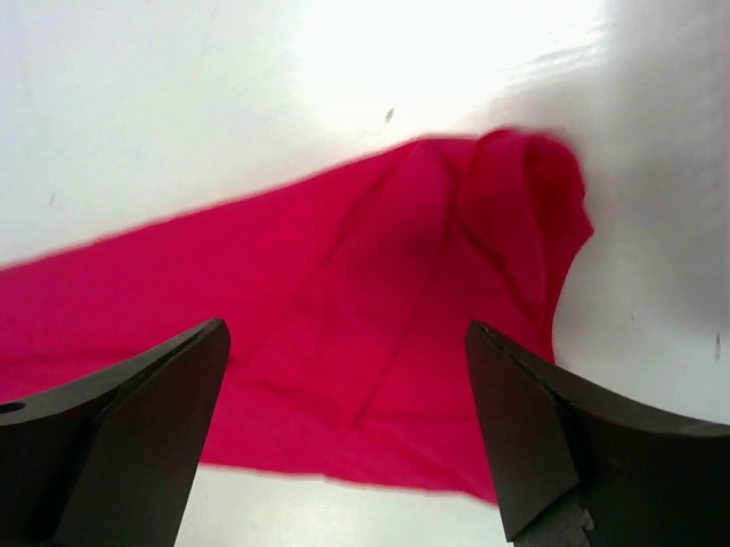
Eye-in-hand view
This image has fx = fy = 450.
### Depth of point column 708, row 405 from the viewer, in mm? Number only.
235

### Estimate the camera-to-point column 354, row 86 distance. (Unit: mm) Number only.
229

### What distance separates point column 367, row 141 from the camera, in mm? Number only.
238

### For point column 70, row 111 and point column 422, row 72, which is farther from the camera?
point column 70, row 111

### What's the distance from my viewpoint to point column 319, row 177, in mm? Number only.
254

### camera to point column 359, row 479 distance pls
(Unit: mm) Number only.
338

